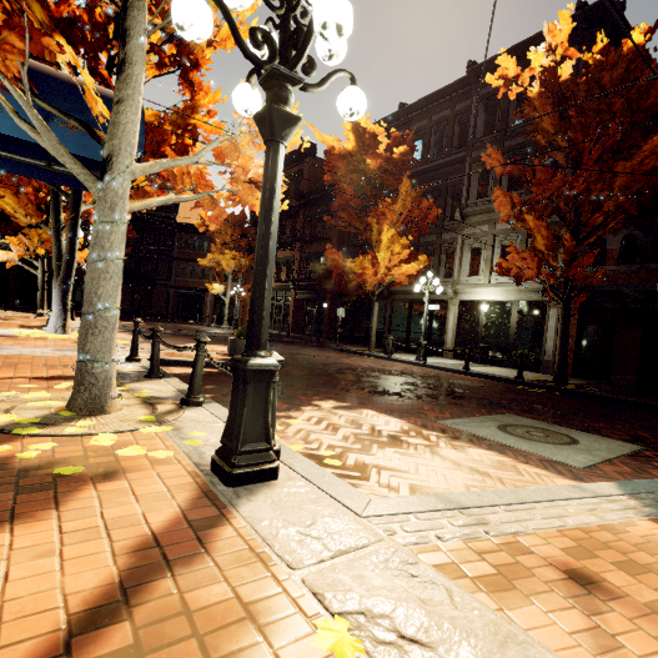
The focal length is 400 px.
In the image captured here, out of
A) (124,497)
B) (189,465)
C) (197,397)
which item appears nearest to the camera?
(124,497)

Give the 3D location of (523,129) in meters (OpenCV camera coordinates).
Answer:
(8.69, -8.86, 17.40)

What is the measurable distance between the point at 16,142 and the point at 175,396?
187 inches

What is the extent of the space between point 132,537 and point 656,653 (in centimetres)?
241

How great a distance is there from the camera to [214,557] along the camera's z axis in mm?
1969

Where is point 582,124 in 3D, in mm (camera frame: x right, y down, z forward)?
(6782, -5455, 10359)

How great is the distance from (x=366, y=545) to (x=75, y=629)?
129 cm

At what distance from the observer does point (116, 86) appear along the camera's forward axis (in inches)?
174

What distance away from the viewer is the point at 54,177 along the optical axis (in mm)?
6753

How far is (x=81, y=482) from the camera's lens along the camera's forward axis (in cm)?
268

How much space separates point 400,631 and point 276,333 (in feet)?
93.7

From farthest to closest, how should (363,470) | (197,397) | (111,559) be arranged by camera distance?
1. (197,397)
2. (363,470)
3. (111,559)

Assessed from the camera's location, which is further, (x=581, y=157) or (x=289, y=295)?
(x=289, y=295)

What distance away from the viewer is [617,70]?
9.94 m

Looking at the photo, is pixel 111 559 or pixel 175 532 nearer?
pixel 111 559

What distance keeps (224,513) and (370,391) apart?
19.6ft

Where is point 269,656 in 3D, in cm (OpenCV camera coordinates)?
(-21, 116, 141)

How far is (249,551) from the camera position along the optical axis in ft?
6.69

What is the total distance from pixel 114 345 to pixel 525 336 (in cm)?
1618

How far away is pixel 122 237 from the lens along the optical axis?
4384 millimetres

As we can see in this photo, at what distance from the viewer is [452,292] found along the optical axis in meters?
19.3

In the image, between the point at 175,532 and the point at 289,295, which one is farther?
the point at 289,295

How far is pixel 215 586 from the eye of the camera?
1749 mm
